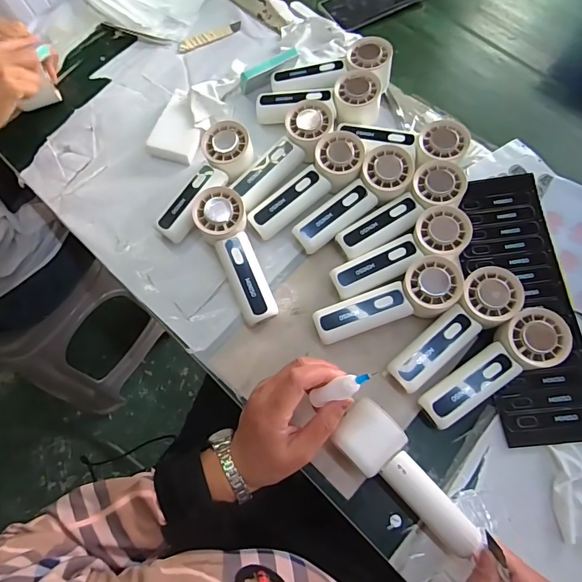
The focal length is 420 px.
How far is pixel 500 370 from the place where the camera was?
0.410 m

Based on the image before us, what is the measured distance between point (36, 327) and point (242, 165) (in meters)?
0.504

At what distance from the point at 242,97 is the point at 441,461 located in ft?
1.686

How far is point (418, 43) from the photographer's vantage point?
62.0cm

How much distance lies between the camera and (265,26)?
0.624m

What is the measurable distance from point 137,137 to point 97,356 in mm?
822

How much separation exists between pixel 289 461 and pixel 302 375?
0.266 feet

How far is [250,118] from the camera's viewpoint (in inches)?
22.58

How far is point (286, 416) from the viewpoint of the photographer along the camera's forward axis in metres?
0.360

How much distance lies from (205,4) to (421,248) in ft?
1.680

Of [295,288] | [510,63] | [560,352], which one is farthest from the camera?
[510,63]

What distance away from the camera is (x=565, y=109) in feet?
1.932

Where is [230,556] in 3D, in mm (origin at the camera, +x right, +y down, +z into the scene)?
(-41, 178, 281)

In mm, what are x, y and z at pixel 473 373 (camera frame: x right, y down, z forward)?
(178, 80, 410)

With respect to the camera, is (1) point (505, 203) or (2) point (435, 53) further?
(2) point (435, 53)

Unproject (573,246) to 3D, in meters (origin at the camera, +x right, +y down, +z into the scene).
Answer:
(0.324, -0.051, 0.482)

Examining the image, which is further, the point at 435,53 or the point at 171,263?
the point at 435,53

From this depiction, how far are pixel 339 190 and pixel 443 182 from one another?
0.116 metres

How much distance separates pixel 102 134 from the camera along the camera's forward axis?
1.860 feet

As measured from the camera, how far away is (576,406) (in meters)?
0.428

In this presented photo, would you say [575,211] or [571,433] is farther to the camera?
[575,211]

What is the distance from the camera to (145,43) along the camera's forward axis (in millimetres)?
616

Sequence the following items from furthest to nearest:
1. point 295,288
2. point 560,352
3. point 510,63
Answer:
point 510,63
point 295,288
point 560,352
